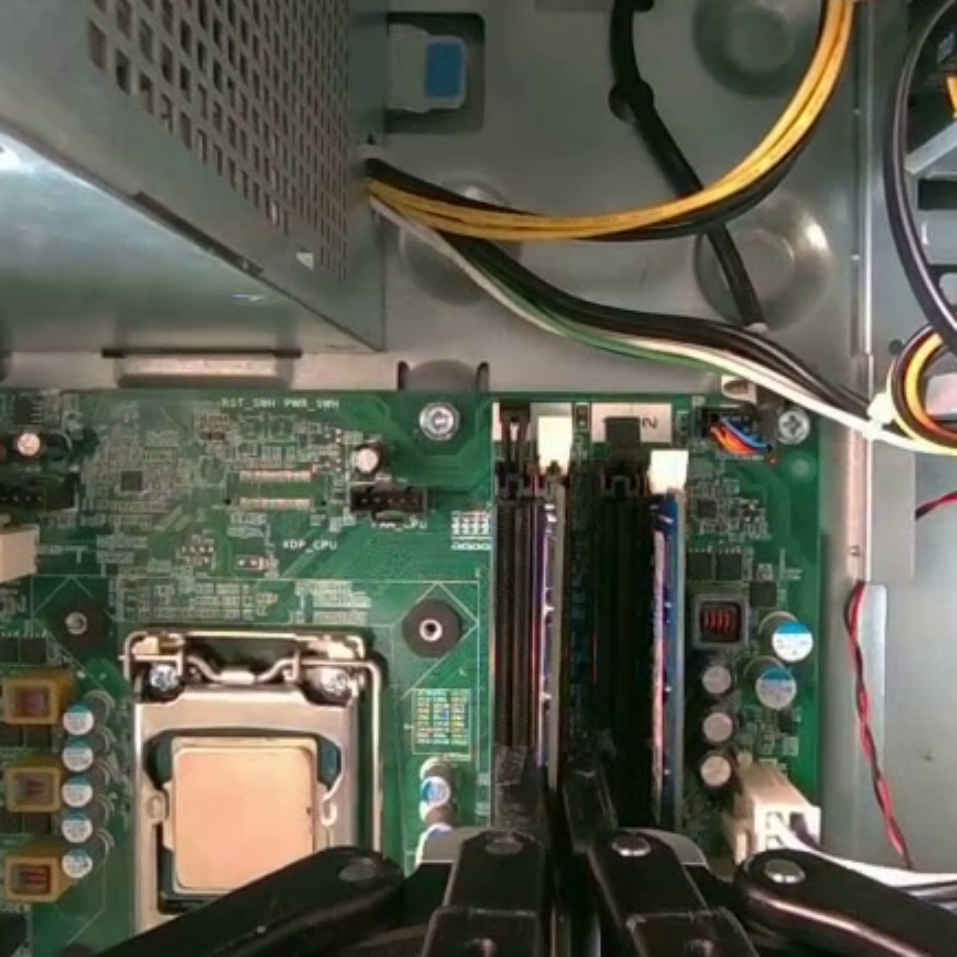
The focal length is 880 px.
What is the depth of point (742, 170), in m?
0.146
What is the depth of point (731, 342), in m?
0.176
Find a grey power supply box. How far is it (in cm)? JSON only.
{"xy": [124, 100], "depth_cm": 6.4}
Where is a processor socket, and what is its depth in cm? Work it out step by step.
Location: (243, 804)
Edge pixels: (135, 781), (379, 771)
Span in the image = sqrt((379 - 135)^2 + (781 - 771)^2) = 244 px
Real span: about 5.0 cm
Distance = focal length * real span / span in the image = 880 * 5.0 / 244 = 18.0 cm
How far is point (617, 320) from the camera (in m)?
0.178
